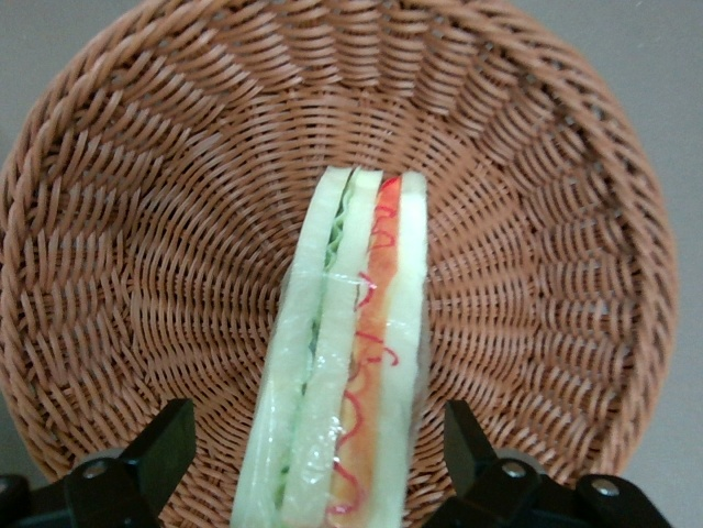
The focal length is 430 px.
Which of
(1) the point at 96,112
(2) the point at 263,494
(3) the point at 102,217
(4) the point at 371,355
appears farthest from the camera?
(3) the point at 102,217

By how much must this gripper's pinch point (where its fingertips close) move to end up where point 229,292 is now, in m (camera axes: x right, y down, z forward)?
(-0.053, -0.041, 0.057)

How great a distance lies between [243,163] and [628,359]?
0.648ft

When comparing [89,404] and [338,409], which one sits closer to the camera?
[338,409]

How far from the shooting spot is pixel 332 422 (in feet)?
0.429

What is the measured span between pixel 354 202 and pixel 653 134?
0.539 ft

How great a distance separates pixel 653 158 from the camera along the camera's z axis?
8.67 inches

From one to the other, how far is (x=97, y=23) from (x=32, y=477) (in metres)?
0.260

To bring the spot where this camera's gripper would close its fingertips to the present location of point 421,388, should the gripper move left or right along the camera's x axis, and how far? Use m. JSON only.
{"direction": "right", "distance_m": 0.035}

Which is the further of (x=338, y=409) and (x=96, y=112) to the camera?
(x=96, y=112)

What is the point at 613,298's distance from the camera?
0.188 meters

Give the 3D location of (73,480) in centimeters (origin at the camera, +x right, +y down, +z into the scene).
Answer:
(-6.7, 5.0, 10.0)

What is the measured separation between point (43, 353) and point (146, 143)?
109mm

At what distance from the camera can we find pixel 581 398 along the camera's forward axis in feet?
0.661

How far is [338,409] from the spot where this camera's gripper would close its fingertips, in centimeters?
3.3

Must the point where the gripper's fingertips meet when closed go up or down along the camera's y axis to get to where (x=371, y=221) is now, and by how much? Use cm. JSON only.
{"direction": "up", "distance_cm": 7.2}

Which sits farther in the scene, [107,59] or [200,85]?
[200,85]

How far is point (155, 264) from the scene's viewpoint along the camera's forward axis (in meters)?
0.220

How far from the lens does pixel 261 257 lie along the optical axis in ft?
0.714

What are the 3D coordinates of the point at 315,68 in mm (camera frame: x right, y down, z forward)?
(-18, -93, 196)

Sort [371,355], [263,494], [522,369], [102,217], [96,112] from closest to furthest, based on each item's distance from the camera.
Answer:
[263,494] < [371,355] < [96,112] < [102,217] < [522,369]

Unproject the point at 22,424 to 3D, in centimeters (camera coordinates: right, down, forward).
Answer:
(-15.1, 7.0, 19.3)

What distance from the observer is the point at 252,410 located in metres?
0.232

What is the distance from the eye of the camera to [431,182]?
0.207m

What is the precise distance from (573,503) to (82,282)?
0.718ft

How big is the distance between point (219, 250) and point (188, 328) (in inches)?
1.79

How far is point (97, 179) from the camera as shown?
19.4 centimetres
